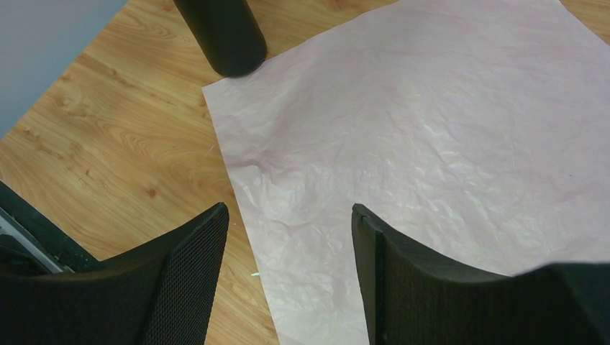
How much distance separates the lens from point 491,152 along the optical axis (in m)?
0.379

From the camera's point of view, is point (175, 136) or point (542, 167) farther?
point (175, 136)

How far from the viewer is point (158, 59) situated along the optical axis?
1.822ft

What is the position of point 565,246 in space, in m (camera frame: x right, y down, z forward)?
(0.276, 0.080, 0.320)

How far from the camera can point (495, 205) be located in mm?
354

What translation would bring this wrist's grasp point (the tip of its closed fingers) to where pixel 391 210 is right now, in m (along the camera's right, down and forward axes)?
(0.115, 0.030, 0.227)

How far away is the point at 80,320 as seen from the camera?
53 millimetres

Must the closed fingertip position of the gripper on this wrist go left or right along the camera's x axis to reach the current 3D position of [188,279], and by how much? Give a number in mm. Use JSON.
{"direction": "left", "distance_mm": 29}

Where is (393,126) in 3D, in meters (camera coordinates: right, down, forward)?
(0.124, -0.060, 0.417)

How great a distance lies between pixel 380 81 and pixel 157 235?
383mm

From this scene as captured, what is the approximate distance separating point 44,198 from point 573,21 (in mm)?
827

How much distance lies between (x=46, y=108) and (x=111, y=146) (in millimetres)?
186

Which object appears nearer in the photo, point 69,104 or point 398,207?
point 398,207

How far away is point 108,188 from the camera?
469mm

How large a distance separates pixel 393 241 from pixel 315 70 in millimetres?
421

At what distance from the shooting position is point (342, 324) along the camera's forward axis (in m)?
0.341

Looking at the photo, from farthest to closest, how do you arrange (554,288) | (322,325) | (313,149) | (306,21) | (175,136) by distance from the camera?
1. (306,21)
2. (175,136)
3. (313,149)
4. (322,325)
5. (554,288)

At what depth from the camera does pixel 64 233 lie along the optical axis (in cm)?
45.6

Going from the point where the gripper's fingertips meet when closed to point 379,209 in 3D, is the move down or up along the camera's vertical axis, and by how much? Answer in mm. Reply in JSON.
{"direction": "down", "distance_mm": 28}

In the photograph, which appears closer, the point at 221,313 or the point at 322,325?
the point at 322,325

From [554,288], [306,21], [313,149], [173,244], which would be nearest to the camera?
[554,288]

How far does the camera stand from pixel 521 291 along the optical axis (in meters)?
0.039

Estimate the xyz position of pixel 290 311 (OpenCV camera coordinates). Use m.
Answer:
(-0.014, 0.163, 0.356)

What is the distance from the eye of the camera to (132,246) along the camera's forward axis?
0.424 metres

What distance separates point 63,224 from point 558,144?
2.232 feet

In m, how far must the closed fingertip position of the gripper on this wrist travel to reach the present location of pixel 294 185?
0.255

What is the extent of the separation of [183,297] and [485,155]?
1.287ft
